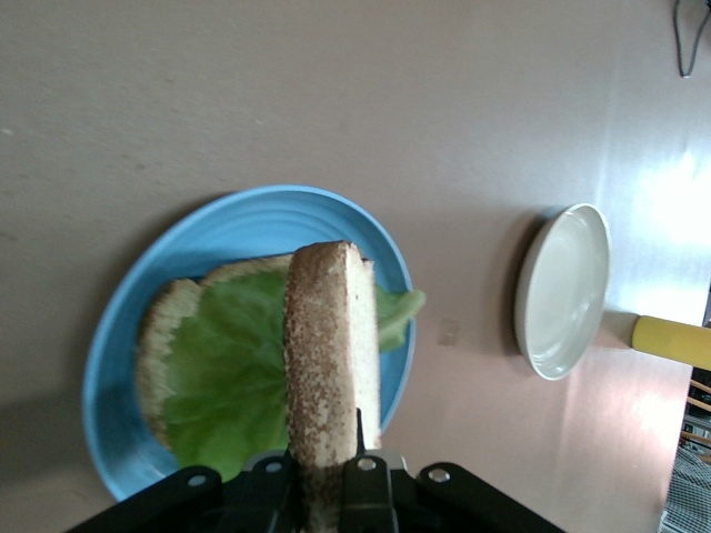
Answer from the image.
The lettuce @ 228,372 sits 20 centimeters from the camera.
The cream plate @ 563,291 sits 51 centimeters from the camera.
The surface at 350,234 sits 27 centimeters from the camera.
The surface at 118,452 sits 20 centimeters from the camera.
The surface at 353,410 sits 12 centimeters from the camera.
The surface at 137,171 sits 20 centimeters from the camera.
